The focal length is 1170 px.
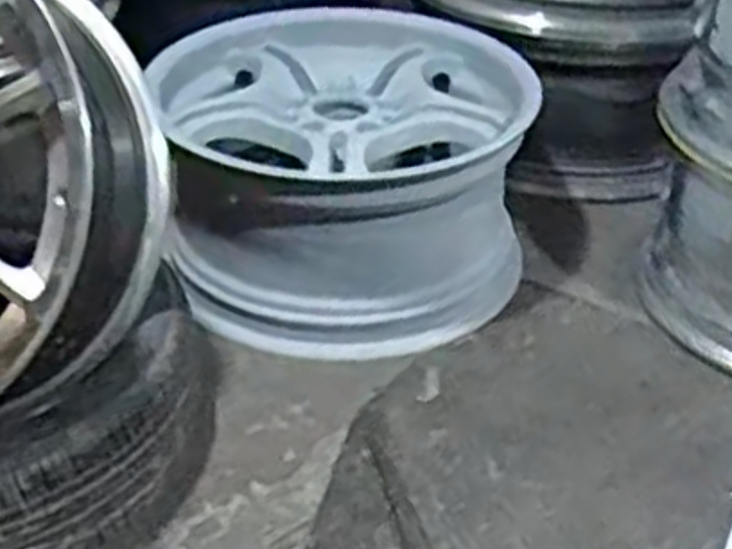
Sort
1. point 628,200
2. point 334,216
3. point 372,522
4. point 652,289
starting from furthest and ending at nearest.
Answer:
point 628,200 → point 652,289 → point 334,216 → point 372,522

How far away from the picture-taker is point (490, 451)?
46.19 inches

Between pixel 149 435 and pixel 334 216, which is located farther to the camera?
pixel 334 216

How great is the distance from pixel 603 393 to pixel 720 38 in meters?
0.397

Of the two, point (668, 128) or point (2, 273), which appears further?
point (668, 128)

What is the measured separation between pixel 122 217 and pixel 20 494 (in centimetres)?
28.5

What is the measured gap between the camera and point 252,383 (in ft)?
4.151

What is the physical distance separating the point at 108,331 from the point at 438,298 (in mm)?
395

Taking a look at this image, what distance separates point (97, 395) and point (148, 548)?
0.150 m

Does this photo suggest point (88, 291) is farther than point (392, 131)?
No

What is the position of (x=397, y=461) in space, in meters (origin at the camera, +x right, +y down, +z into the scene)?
(0.031, 0.187, 1.157)

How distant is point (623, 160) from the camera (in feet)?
5.253

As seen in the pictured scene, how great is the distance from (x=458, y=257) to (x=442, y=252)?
0.038m

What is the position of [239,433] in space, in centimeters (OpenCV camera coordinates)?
(-13.1, 16.4, 120.0)

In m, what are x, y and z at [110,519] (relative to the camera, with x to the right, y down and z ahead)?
(-0.223, 0.214, 1.012)

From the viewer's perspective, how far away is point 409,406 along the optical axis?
122.8cm

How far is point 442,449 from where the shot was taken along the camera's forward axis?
3.840 feet

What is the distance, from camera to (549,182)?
1629mm

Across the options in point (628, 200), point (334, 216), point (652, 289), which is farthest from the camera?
point (628, 200)

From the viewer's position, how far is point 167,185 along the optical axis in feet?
3.816

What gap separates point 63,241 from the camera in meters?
0.919

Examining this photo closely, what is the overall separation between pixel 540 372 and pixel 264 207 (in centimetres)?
35.8

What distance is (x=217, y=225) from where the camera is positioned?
1287 mm
